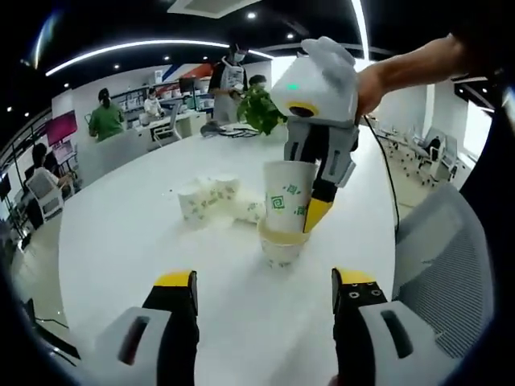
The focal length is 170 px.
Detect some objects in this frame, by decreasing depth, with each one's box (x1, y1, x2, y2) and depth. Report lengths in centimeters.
white desk: [134, 111, 207, 151], 270.7 cm
white office chair: [151, 101, 182, 148], 220.7 cm
green leafy plant: [237, 85, 287, 135], 72.5 cm

